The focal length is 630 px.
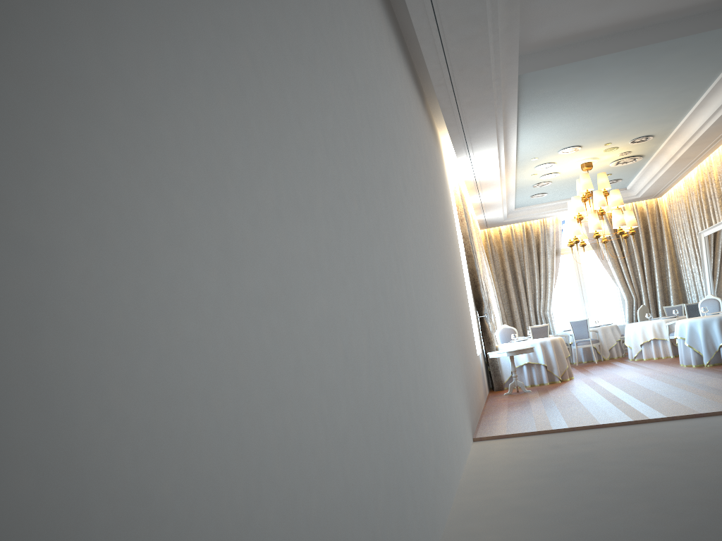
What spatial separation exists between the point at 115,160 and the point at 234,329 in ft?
1.67

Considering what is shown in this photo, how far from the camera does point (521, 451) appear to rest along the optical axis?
238 inches

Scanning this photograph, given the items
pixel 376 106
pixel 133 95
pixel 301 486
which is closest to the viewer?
pixel 133 95

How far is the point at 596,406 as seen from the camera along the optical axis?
7996 mm

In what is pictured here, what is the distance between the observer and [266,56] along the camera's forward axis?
206 cm

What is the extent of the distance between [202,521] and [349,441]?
1091 millimetres

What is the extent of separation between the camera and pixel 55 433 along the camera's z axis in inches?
33.9

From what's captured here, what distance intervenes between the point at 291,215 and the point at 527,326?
1645cm

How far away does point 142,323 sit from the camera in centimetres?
111

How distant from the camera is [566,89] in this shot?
8.74 metres

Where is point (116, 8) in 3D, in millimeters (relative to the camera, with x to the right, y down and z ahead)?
(-470, -504, 1203)

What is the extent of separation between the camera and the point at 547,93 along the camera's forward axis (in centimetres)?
880

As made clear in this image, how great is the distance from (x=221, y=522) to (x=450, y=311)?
19.4 feet

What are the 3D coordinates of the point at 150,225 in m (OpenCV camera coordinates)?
(-0.40, -0.09, 1.19)

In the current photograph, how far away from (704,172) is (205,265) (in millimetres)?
14784

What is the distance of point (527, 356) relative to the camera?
1174 centimetres

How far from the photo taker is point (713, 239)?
13.3 metres

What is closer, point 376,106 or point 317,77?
point 317,77

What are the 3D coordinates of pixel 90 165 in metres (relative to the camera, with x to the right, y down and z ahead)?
(-0.45, -0.18, 1.04)

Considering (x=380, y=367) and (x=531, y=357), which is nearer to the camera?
(x=380, y=367)

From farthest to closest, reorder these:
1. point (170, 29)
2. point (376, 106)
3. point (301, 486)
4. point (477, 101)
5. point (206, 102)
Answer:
point (477, 101) → point (376, 106) → point (301, 486) → point (206, 102) → point (170, 29)

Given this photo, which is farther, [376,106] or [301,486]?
[376,106]

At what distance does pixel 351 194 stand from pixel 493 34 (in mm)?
4210
